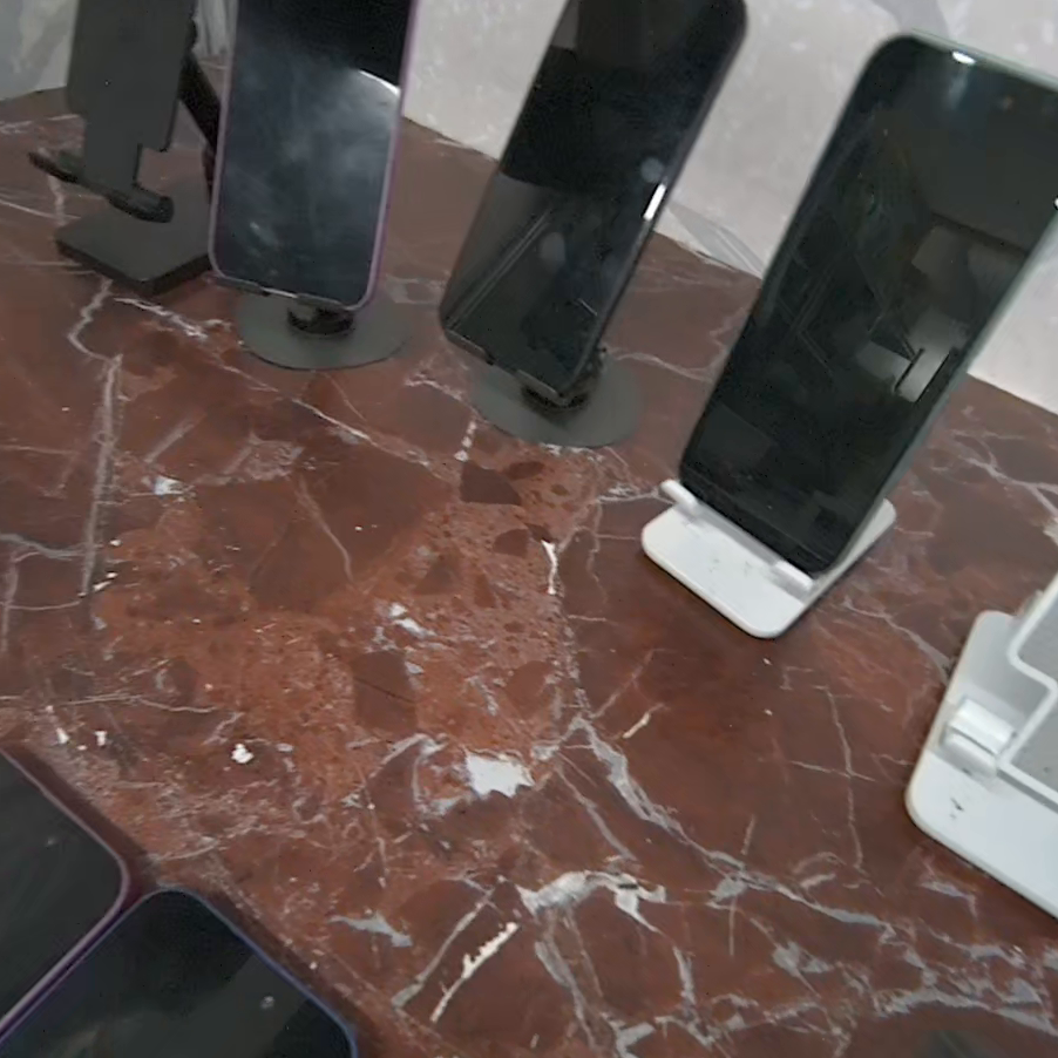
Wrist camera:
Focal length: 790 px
Prompt: With the camera turning leftward, would whatever is at the centre of the current view leave the shot later or earlier than the dark phone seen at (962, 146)?
Response: Later

Prompt: If the image were cropped to keep only x < width / 2, would the part of the white stand seen at (712, 556) be cut out?
Response: Yes

